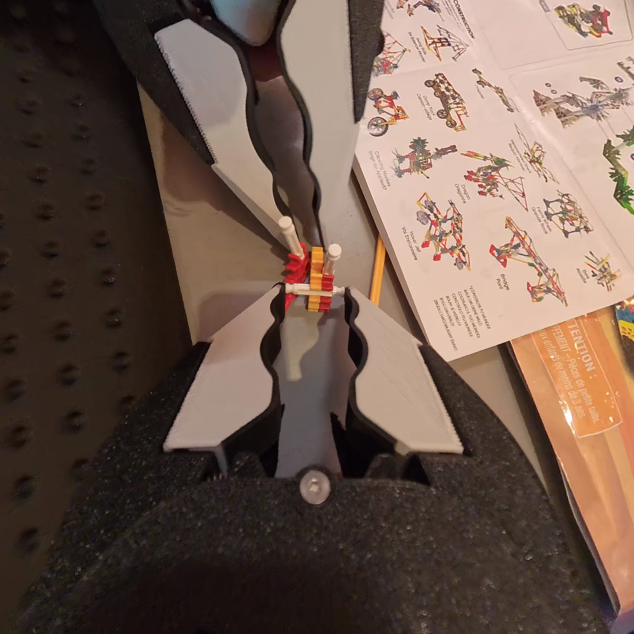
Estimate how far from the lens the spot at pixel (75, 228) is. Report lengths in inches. 5.4 inches
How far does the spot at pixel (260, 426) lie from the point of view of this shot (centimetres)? 6.8 centimetres
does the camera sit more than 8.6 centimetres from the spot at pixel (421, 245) yes
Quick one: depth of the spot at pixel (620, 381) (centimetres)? 15.3 centimetres
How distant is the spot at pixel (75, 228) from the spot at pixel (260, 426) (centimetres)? 15.0 centimetres
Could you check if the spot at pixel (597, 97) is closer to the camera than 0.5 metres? yes
